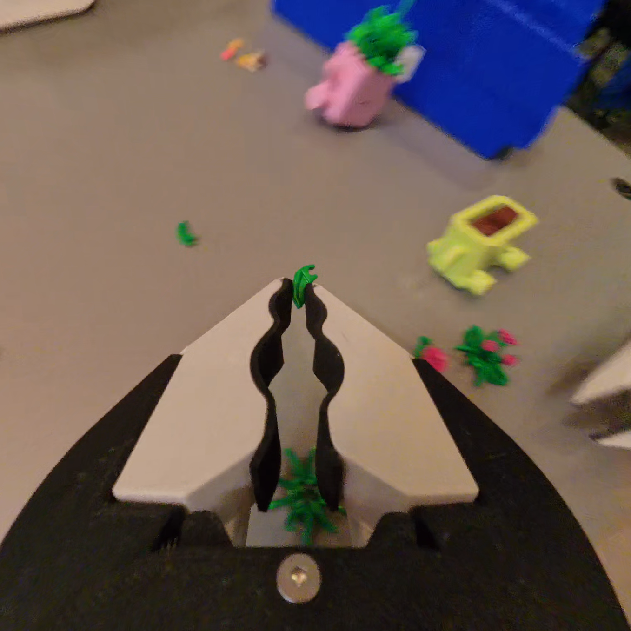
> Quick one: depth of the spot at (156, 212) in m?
0.237 metres
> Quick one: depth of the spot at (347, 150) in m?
0.323 metres
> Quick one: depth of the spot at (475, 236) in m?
0.256 metres
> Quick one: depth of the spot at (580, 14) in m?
0.417 metres
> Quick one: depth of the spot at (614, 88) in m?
1.551 metres
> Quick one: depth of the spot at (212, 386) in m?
0.085 metres
